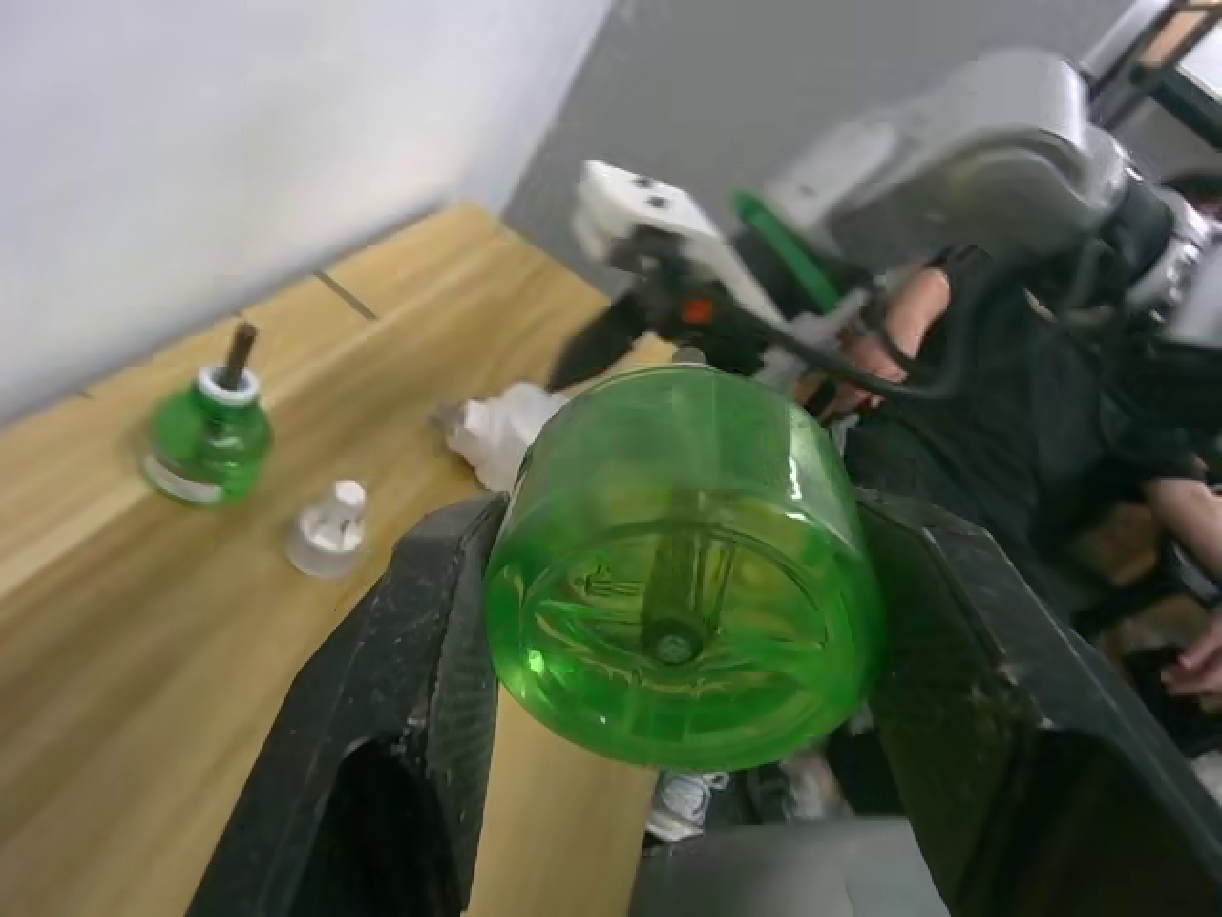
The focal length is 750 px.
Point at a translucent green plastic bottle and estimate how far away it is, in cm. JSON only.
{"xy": [684, 616], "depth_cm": 8.1}
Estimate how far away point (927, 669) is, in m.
0.07
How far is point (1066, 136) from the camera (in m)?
0.25
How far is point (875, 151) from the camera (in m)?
0.28
